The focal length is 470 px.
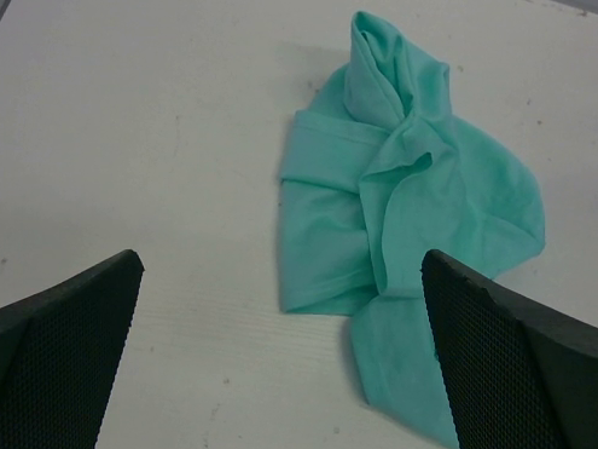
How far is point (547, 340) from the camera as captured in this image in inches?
3.08

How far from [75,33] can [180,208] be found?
0.206 metres

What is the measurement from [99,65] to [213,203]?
17.3 cm

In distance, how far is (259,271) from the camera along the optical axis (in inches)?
15.78

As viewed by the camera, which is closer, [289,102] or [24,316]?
[24,316]

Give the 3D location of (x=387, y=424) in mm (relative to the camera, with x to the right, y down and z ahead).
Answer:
(71, 159, 382)

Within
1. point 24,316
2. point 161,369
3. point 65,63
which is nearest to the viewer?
point 24,316

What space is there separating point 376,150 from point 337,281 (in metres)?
0.114

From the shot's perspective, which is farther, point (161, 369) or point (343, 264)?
point (343, 264)

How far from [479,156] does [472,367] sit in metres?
0.373

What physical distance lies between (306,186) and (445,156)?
4.70 inches

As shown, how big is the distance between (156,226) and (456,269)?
1.034 feet

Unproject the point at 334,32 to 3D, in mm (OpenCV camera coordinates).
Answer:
(39, -213, 511)

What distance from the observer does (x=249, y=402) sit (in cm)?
36.5

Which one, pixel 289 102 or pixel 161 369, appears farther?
pixel 289 102

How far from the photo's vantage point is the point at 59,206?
0.383m

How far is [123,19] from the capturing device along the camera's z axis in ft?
1.499

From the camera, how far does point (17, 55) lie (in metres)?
0.419

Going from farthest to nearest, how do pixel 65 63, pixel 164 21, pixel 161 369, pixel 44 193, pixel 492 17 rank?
pixel 492 17
pixel 164 21
pixel 65 63
pixel 44 193
pixel 161 369

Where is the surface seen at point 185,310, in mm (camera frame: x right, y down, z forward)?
(-90, 68, 377)

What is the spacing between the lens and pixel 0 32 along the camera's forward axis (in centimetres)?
42.3

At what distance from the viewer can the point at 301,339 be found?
38.9 cm

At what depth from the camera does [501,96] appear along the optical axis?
0.534m
